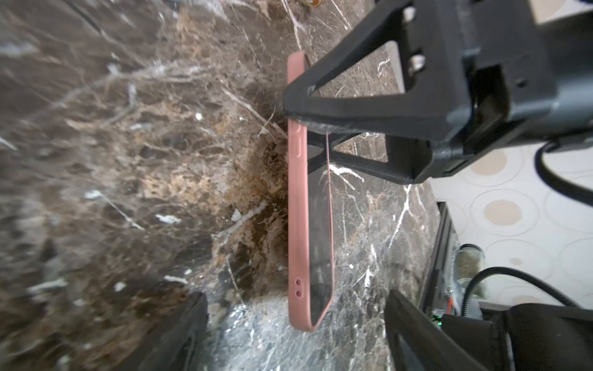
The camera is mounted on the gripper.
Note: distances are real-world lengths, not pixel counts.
Point (494, 295) and point (360, 199) sit about 54.8 centimetres from each other.
Point (494, 295) sits 50.3 centimetres from the camera.
Between point (337, 194) and point (146, 39), the one closer to the camera is point (146, 39).
The distance from the camera to point (441, 280) comes out to 33.2 centimetres.
When point (360, 199) and point (56, 14) are compared by distance to the camera, the closer is point (56, 14).
The vector from point (146, 39) to point (56, 14) has a length of 3.2 centimetres.
